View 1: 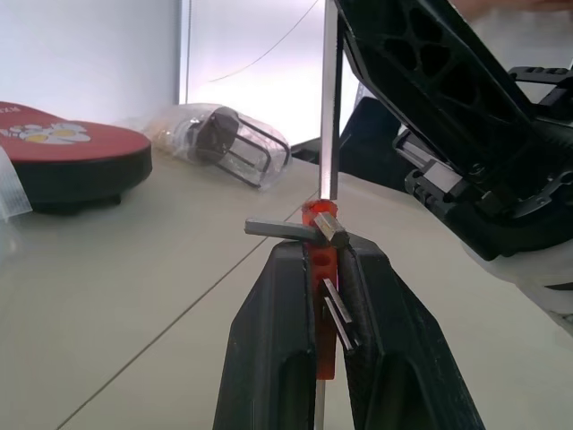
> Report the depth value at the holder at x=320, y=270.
8.4 centimeters
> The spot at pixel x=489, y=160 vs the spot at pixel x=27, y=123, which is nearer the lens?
the spot at pixel x=489, y=160
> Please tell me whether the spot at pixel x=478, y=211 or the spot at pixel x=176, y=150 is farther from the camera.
the spot at pixel x=176, y=150
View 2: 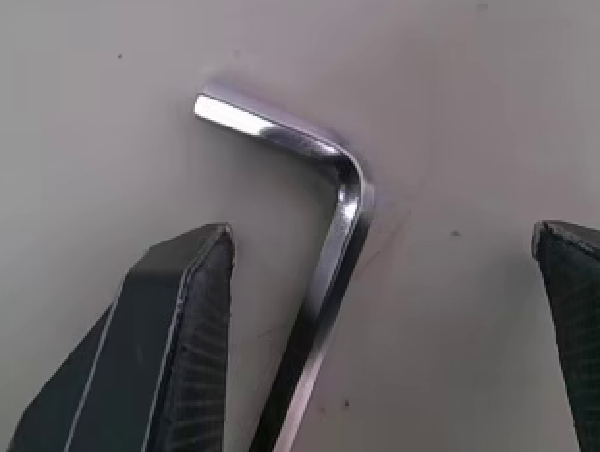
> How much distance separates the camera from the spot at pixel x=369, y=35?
11.1 centimeters
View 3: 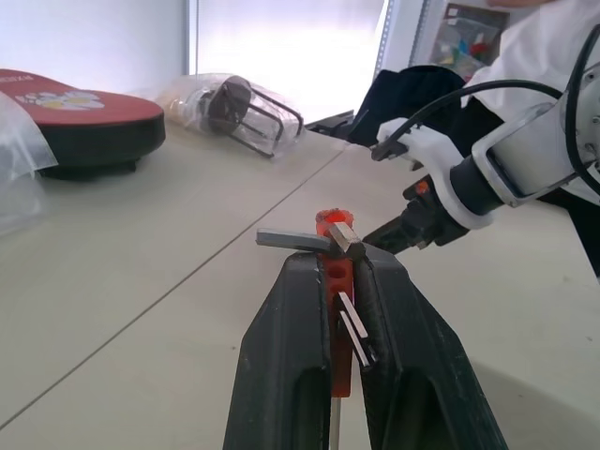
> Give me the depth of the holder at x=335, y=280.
8.4 centimeters
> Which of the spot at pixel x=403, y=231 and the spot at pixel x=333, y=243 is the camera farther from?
the spot at pixel x=403, y=231
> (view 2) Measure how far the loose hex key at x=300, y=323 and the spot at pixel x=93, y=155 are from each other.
3.7 centimeters
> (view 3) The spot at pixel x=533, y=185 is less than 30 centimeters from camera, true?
yes
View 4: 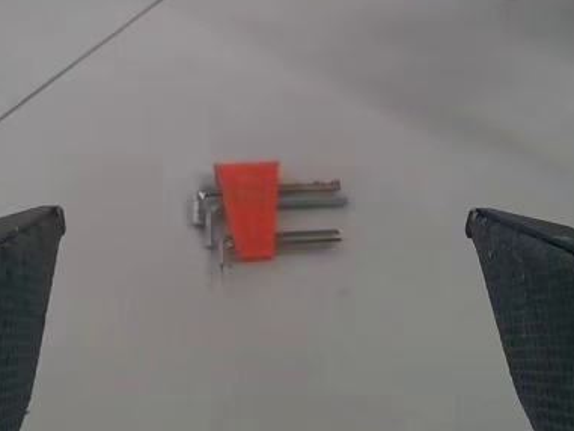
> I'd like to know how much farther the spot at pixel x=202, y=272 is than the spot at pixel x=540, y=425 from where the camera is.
14.9 centimeters
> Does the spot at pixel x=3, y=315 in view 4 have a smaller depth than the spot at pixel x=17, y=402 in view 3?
yes
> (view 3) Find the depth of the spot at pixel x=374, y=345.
6.5 centimeters
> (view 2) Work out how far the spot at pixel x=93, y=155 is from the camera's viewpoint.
10.6 centimeters
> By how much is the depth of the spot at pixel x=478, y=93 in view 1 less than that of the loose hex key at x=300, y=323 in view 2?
2.7 centimeters
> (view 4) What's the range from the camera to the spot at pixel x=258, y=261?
24.2 centimeters
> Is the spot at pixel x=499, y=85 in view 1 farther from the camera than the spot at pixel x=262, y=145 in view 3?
no
